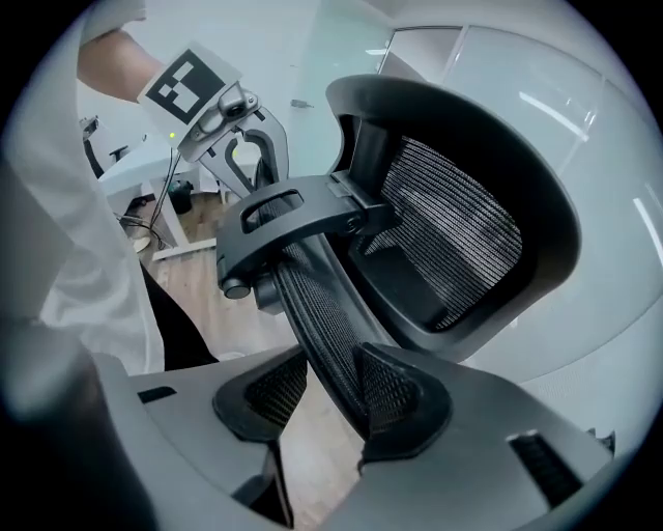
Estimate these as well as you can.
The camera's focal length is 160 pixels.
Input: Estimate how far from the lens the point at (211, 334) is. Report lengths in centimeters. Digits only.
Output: 68.6
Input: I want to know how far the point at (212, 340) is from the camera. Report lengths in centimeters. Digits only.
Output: 67.1
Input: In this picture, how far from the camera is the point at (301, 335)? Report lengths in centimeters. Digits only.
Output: 10.2
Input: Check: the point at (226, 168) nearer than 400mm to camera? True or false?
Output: True
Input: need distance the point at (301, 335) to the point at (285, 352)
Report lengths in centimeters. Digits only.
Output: 1.7
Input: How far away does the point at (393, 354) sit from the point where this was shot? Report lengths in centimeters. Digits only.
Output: 7.3
